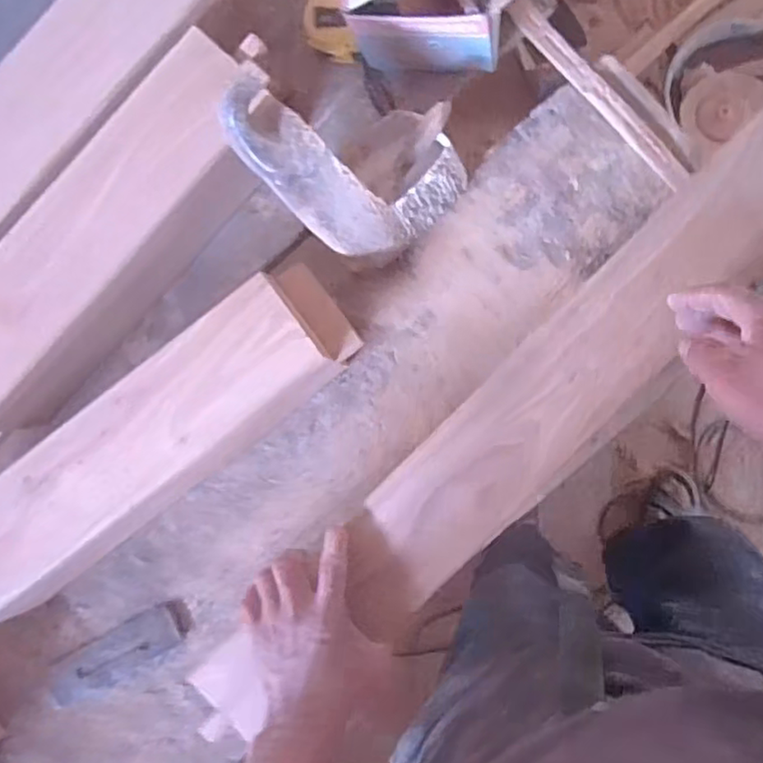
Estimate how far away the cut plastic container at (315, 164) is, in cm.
57.9
